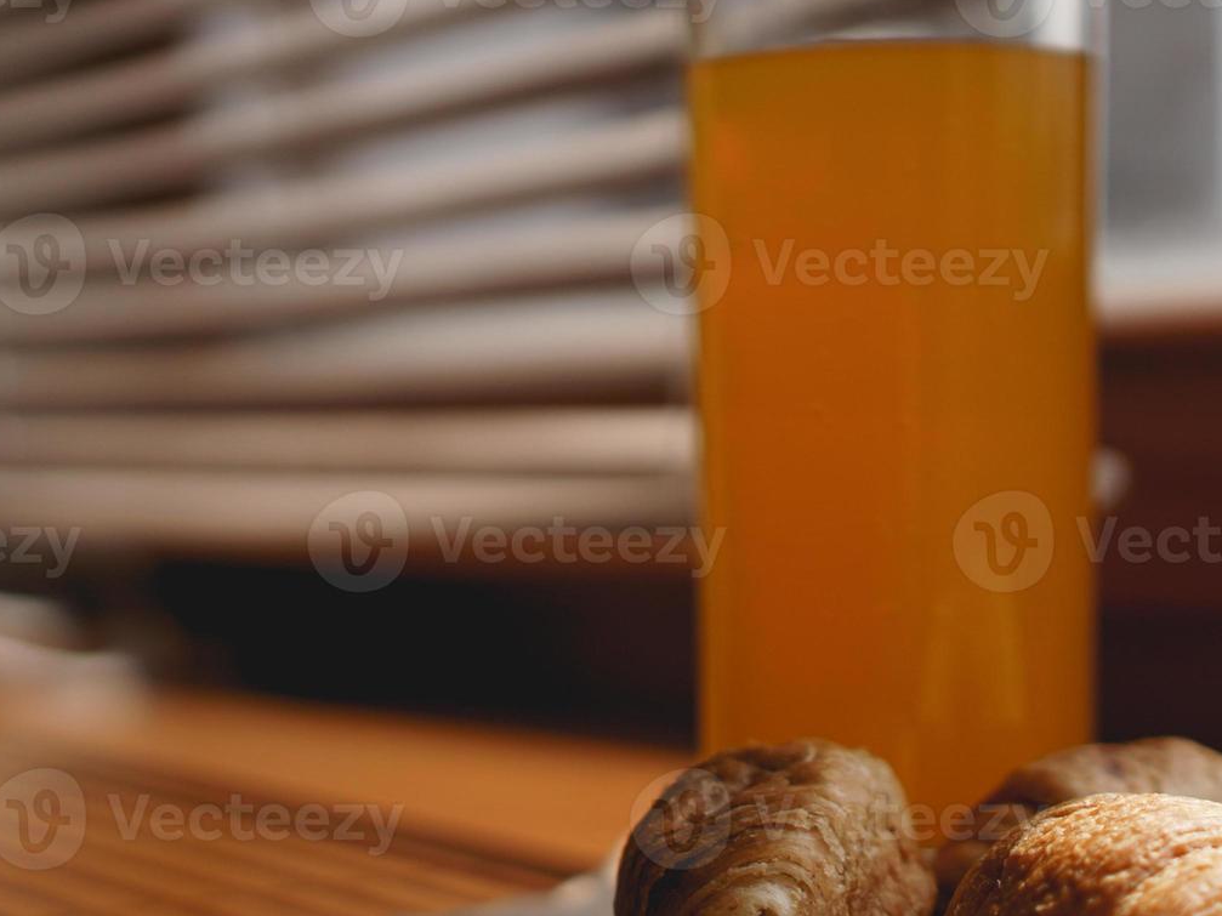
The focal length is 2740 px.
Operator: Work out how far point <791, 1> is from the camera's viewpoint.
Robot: The range from the camera to point <791, 1> is 0.588 m.
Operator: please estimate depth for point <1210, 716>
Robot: The distance between the camera and point <1210, 716> comes out to 0.752 m.
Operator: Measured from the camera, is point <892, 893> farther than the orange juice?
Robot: No
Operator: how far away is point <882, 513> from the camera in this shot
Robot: The distance between the camera and point <882, 513> comes out to 0.571 m.
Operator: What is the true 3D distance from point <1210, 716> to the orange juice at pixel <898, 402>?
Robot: The orange juice at pixel <898, 402> lies at a distance from point <1210, 716> of about 0.212 m.
